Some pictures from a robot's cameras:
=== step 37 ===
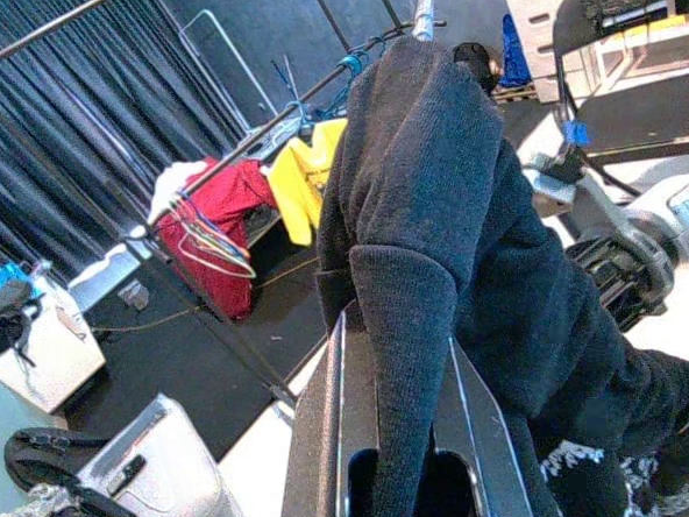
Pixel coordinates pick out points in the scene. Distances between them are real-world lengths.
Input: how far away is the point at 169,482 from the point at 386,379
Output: 118.3 cm
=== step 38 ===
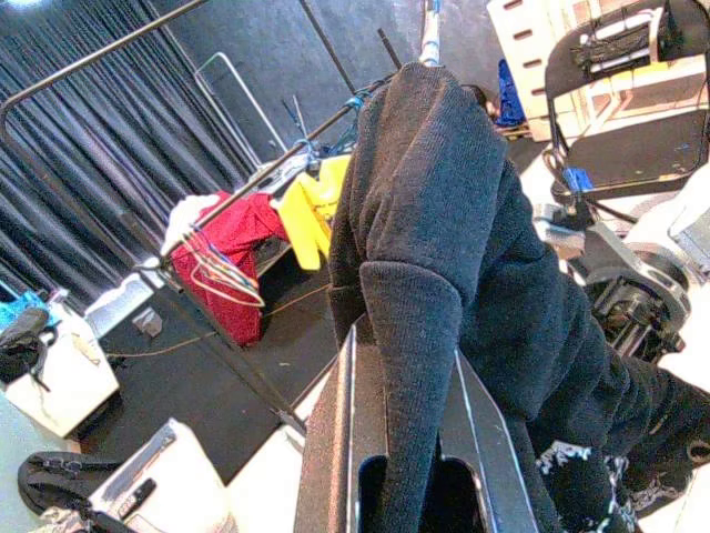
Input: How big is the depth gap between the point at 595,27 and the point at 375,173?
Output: 98.2 cm
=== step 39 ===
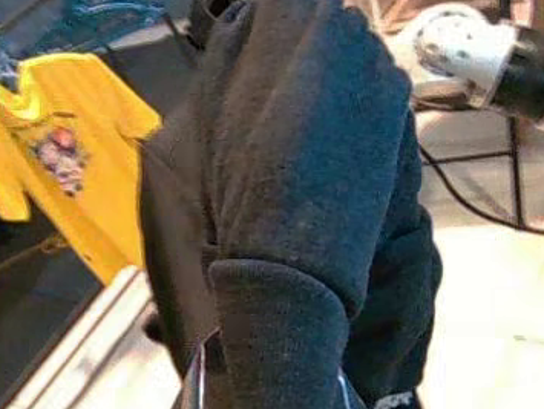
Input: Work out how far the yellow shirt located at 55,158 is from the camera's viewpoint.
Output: 130.3 cm
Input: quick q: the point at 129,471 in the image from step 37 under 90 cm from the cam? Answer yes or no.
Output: No
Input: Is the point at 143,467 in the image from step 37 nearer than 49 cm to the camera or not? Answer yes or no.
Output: No
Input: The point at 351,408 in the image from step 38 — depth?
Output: 6.9 cm
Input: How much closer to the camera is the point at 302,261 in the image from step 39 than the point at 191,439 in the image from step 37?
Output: 107.8 cm
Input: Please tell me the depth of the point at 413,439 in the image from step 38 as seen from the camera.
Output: 6.5 cm
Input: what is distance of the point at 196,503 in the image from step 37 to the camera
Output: 102.3 cm
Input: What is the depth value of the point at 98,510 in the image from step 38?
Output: 113.3 cm
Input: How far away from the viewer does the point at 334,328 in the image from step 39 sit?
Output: 7.7 cm
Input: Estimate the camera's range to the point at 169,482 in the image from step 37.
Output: 107.0 cm
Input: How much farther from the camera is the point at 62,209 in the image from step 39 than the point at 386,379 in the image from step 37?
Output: 132.2 cm
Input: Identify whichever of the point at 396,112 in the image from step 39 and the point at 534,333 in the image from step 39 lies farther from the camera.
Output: The point at 534,333 in the image from step 39
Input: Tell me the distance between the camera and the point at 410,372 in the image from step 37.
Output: 6.9 cm
